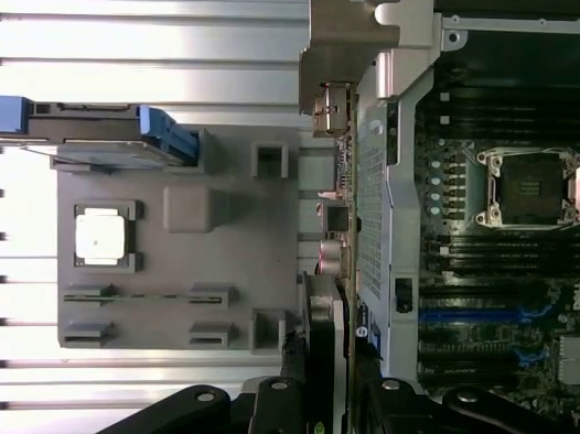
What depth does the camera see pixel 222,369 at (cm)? 41.1 centimetres
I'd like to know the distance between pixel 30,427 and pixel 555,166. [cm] 54.7 centimetres
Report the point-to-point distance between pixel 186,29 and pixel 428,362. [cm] 38.1 centimetres
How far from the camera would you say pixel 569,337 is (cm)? 38.8 centimetres
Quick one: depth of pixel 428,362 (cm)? 39.3 centimetres
